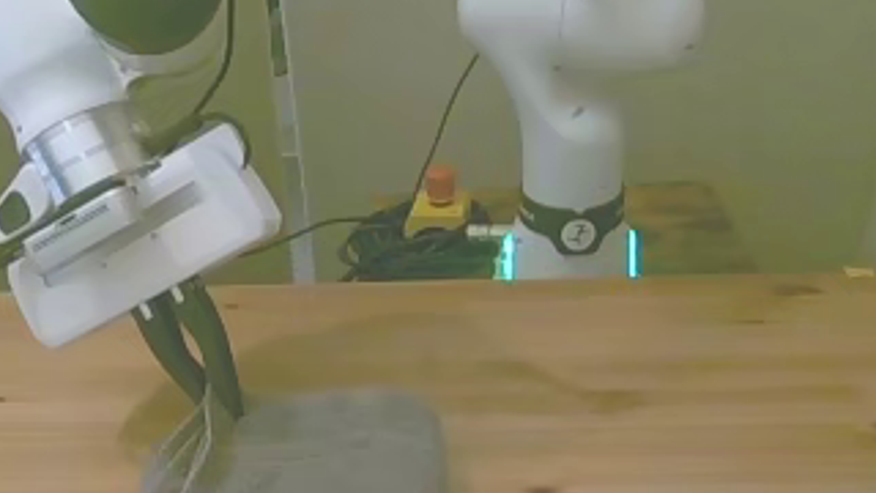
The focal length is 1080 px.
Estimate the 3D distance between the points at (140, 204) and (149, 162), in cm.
2.8
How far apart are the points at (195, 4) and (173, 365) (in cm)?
24.7
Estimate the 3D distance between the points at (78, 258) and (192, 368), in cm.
10.9
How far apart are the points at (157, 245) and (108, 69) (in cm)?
12.2
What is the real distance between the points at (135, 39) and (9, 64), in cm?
10.7
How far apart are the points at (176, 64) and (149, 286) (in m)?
0.149
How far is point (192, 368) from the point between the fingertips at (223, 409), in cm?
3.6
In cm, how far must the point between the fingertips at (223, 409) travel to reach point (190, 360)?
4.2
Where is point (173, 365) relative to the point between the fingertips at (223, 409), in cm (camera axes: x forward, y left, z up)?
-1.1, 3.3, 3.1
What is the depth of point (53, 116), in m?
0.699
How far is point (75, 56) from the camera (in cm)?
70.6
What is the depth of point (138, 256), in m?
0.734
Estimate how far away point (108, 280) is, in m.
0.743
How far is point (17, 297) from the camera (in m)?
0.758
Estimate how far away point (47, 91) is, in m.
0.700
